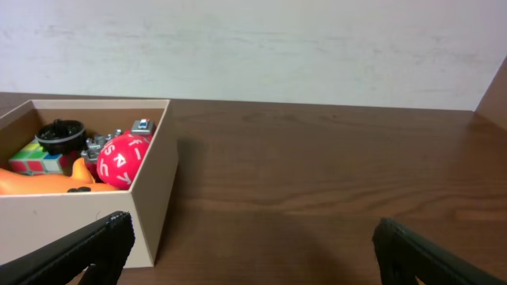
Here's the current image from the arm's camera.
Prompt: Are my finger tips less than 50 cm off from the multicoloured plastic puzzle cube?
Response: Yes

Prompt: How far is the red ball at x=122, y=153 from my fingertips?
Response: approx 22.6 cm

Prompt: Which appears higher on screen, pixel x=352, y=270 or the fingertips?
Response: The fingertips

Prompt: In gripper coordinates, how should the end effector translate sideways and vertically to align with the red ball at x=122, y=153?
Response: 13.9 cm left, 5.5 cm down

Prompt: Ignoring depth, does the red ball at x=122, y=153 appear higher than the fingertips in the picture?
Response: Yes

